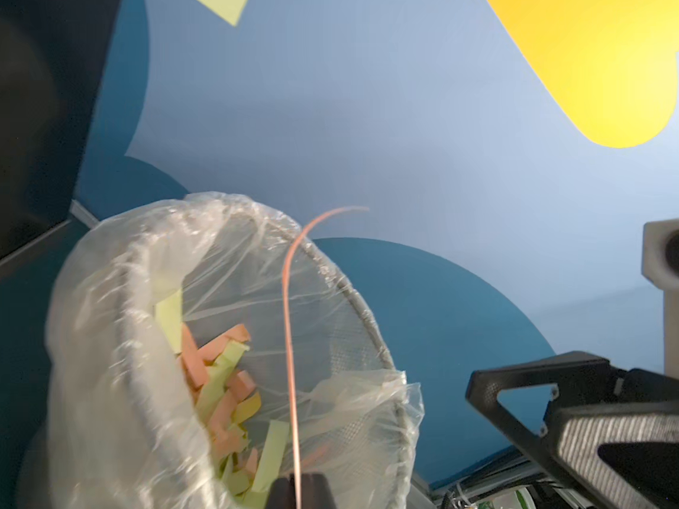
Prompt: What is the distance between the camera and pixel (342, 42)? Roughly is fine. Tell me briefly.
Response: The range from the camera to pixel (342, 42) is 43cm.

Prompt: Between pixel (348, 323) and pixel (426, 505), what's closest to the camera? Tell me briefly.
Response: Of pixel (348, 323) and pixel (426, 505), the camera is closer to pixel (348, 323).

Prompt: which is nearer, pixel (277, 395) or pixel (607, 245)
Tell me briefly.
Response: Out of pixel (277, 395) and pixel (607, 245), closest to the camera is pixel (277, 395).

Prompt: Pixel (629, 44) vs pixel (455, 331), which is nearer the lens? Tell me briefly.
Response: Depth-wise, of pixel (629, 44) and pixel (455, 331), the nearer is pixel (629, 44).

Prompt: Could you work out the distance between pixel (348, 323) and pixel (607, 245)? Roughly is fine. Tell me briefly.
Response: The distance separating pixel (348, 323) and pixel (607, 245) is roughly 35cm.

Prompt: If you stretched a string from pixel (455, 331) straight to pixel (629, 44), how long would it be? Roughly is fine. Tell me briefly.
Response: Going straight from pixel (455, 331) to pixel (629, 44) covers 37cm.

